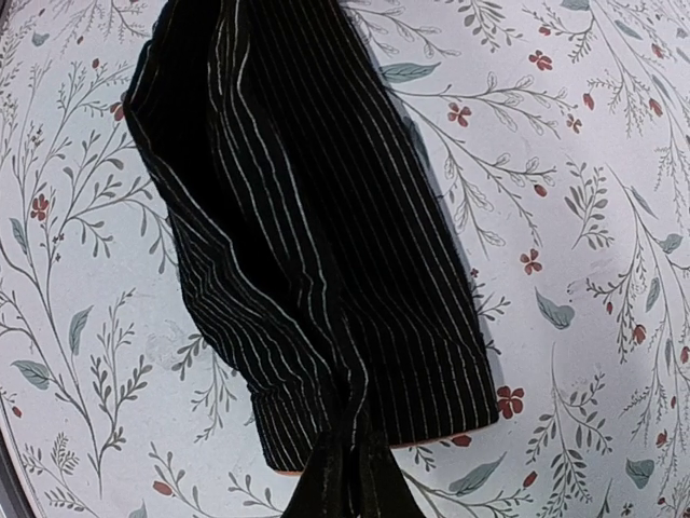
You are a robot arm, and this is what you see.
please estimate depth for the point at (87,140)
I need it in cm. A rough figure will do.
17cm

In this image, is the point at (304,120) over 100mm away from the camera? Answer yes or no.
Yes

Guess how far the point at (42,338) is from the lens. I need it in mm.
148mm

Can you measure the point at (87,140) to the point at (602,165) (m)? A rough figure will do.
0.30m

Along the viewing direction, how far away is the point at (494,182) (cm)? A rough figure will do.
17cm

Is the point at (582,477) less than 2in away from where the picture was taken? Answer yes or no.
No

